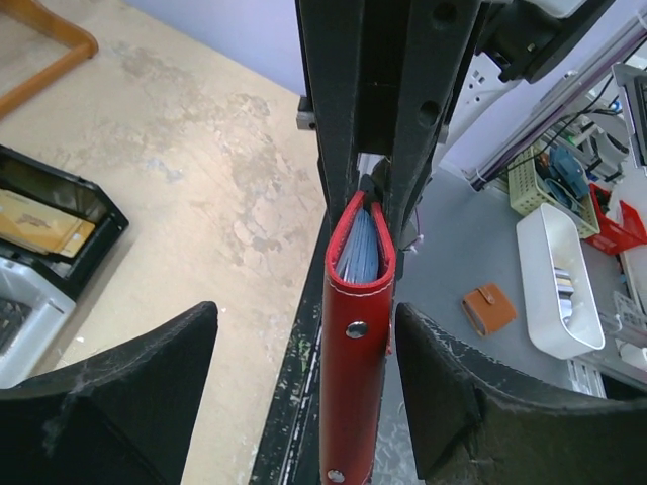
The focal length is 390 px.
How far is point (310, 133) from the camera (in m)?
0.80
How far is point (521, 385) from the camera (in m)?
0.08
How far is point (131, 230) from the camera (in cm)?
52.7
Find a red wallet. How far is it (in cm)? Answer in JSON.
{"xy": [356, 318], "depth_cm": 11.5}
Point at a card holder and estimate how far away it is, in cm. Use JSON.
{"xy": [488, 308], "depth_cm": 71.2}
